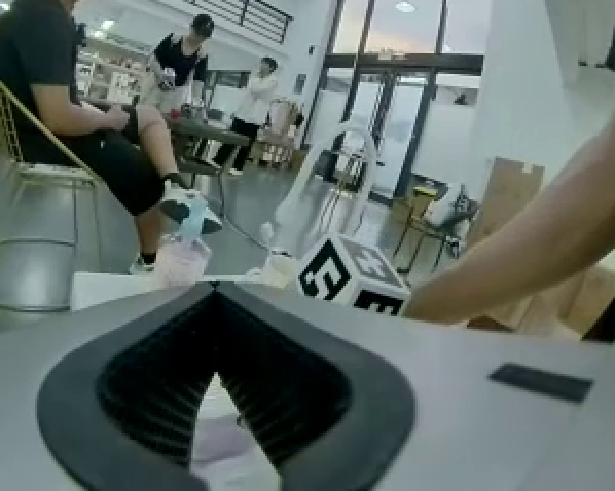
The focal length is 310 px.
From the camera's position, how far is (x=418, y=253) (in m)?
3.389

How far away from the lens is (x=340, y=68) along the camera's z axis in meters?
5.780

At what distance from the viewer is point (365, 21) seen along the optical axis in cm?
530.5

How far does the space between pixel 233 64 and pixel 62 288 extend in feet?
20.823

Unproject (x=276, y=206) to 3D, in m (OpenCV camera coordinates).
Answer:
(-0.320, -0.408, 3.367)

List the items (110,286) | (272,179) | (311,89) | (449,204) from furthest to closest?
1. (311,89)
2. (272,179)
3. (449,204)
4. (110,286)

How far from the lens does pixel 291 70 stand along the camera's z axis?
613.9cm

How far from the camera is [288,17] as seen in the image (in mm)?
5890

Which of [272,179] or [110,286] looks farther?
[272,179]

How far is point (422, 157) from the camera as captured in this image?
5.163 metres

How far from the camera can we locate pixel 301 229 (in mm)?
2983

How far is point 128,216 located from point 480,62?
209.21 inches

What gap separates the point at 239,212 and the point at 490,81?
13.176 feet

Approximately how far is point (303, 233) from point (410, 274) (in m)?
0.965

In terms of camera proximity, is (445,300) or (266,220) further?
(266,220)

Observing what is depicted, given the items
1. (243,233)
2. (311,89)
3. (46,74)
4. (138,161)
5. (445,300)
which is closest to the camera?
(445,300)

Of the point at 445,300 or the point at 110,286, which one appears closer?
the point at 445,300

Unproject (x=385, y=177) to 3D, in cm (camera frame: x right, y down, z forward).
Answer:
(140.0, -113.2, 558.7)

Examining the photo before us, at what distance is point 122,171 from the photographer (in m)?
0.896

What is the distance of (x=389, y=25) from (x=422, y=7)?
717mm

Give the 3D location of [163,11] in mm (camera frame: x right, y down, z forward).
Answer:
(-2546, -4345, 4238)

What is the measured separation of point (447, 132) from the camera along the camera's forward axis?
4.874 metres

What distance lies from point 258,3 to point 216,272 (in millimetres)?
6490
